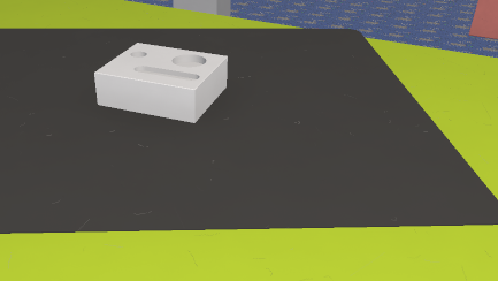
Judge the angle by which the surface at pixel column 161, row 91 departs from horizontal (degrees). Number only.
90
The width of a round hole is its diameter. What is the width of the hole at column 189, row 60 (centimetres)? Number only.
3.2
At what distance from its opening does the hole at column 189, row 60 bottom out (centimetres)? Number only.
0.7
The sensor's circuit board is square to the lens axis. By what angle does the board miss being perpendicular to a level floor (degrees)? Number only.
29
